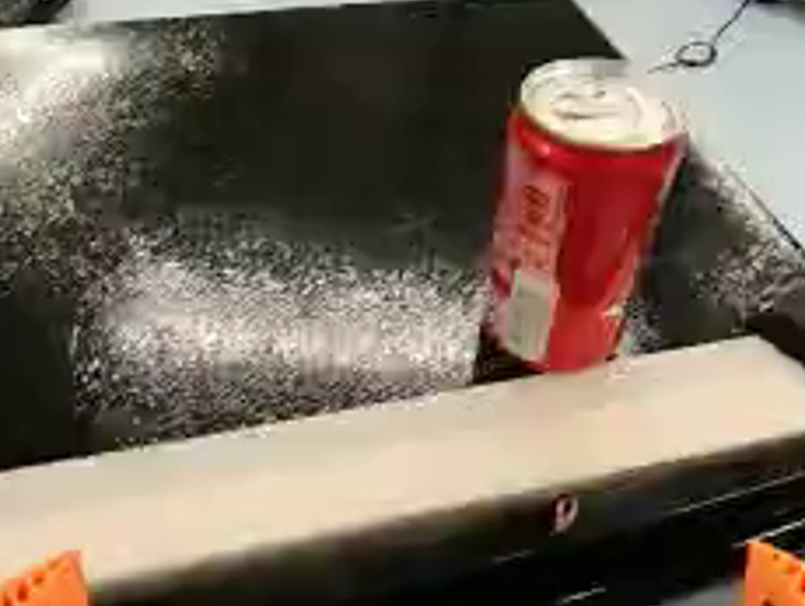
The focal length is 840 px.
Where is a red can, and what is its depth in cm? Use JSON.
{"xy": [596, 145], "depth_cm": 25.6}
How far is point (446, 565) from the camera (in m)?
0.276
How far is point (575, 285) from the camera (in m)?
0.293
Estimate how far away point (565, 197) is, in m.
0.268
